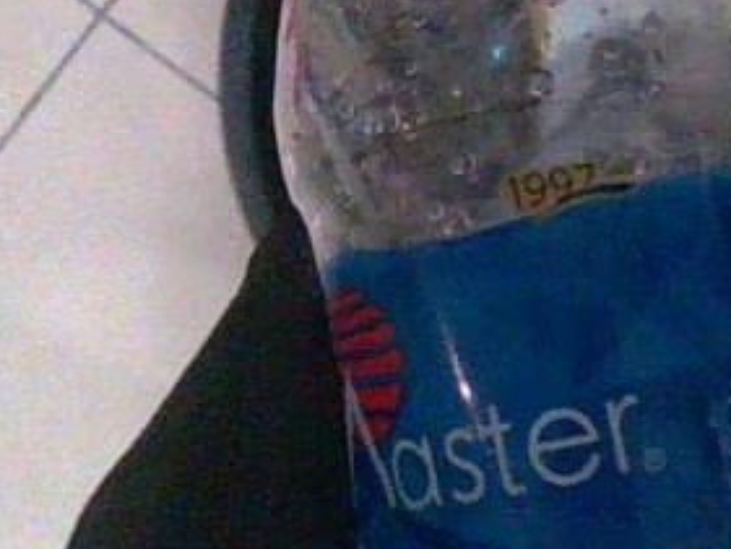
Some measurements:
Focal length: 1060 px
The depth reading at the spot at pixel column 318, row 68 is 0.083 m.
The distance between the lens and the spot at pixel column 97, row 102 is 0.563 m.
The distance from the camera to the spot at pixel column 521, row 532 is 0.070 m.
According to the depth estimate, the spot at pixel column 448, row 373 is 0.070 m from the camera.
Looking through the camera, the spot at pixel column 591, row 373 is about 0.067 m away.
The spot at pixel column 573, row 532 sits 0.069 m from the camera.
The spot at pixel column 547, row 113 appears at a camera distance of 0.072 m.
